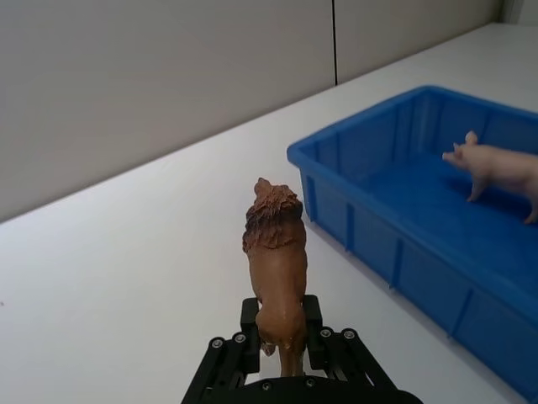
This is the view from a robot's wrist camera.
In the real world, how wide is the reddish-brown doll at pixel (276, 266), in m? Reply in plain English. The true width of the reddish-brown doll at pixel (276, 266) is 0.028 m.
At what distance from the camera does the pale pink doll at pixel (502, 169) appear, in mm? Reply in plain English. The range from the camera to the pale pink doll at pixel (502, 169) is 254 mm.
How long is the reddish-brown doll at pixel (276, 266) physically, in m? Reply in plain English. The maximum extent of the reddish-brown doll at pixel (276, 266) is roughly 0.080 m.
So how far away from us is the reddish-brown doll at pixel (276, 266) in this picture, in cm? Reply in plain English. The depth of the reddish-brown doll at pixel (276, 266) is 16.1 cm.
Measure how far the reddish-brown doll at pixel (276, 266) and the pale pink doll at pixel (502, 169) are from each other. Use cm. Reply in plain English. A string stretched from the reddish-brown doll at pixel (276, 266) to the pale pink doll at pixel (502, 169) would measure 20.7 cm.
